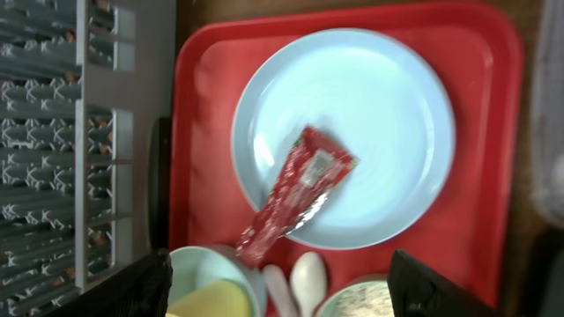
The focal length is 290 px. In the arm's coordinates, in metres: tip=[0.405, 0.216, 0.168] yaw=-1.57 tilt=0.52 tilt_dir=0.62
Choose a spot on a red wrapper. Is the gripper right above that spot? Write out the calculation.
Red wrapper: pixel (295, 198)
Where the gripper would land: (340, 194)
Offset right in the picture ≈ -0.036 m
Offset up in the picture ≈ -0.003 m
Picture right, in the arm's axes = (cos(yaw), sin(yaw)) = (cos(-1.57), sin(-1.57)) = (0.001, -1.000)
Picture up, in the arm's axes = (-sin(yaw), cos(yaw)) = (1.000, 0.001)
Move = offset right × picture right + offset up × picture up = -0.036 × (0.001, -1.000) + (-0.003) × (1.000, 0.001) = (-0.003, 0.036) m
New position = tip + move = (0.405, 0.216) + (-0.003, 0.036) = (0.402, 0.252) m
Length of the move = √((-0.003)² + 0.036²) = 0.036 m
Lined up (within 0.02 m)? 0.036 ≥ 0.02, so no
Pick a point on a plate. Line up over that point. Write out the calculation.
Plate: pixel (379, 106)
Where the gripper would land: (340, 194)
Offset right in the picture ≈ 0.033 m
Offset up in the picture ≈ 0.078 m
Picture right, in the arm's axes = (cos(yaw), sin(yaw)) = (cos(-1.57), sin(-1.57)) = (0.001, -1.000)
Picture up, in the arm's axes = (-sin(yaw), cos(yaw)) = (1.000, 0.001)
Move = offset right × picture right + offset up × picture up = 0.033 × (0.001, -1.000) + 0.078 × (1.000, 0.001) = (0.078, -0.033) m
New position = tip + move = (0.405, 0.216) + (0.078, -0.033) = (0.483, 0.183) m
Length of the move = √(0.078² + (-0.033)²) = 0.085 m
Lined up before moving (within 0.02 m)? 0.085 ≥ 0.02, so no
